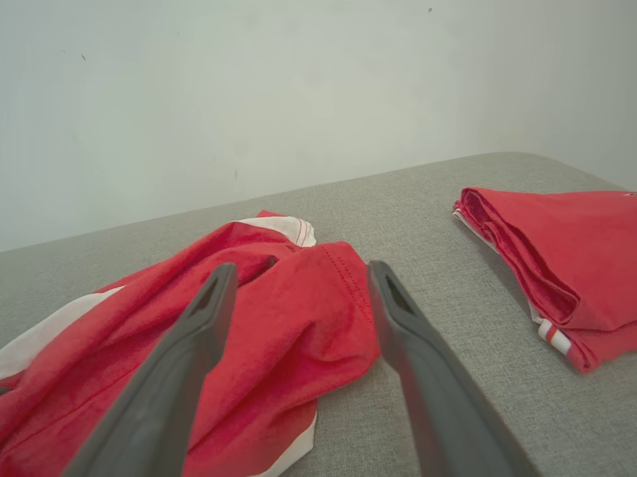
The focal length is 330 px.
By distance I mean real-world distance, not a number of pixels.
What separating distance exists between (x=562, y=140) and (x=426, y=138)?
10.61 inches

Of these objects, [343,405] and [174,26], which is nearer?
[343,405]

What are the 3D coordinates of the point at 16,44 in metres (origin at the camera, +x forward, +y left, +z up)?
(0.517, 0.493, 0.318)

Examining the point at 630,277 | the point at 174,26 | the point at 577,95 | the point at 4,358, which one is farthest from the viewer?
the point at 577,95

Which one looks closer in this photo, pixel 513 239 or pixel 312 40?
pixel 513 239

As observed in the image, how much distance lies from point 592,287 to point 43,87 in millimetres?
778

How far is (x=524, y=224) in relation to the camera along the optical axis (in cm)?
22.2

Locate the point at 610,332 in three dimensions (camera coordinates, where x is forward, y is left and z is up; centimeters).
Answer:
(17.0, -16.0, -5.2)

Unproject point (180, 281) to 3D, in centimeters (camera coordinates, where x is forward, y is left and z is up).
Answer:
(23.4, 10.1, -3.2)

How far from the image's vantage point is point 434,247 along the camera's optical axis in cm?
27.7

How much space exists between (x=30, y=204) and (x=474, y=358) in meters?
0.813

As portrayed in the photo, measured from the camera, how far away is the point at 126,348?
210 millimetres

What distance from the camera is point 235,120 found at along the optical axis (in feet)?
1.931

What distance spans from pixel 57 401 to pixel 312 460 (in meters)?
0.163

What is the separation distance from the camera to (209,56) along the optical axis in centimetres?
54.4

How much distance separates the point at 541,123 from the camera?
618 millimetres

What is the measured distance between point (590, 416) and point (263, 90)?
588mm

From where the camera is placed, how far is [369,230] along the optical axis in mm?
317

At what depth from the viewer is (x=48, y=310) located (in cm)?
29.1

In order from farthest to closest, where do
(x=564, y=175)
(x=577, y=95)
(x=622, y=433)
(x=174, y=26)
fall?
(x=577, y=95) → (x=174, y=26) → (x=564, y=175) → (x=622, y=433)

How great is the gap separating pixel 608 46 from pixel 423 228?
22.83 inches

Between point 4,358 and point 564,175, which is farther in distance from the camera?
point 564,175

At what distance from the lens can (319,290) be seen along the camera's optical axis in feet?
0.655
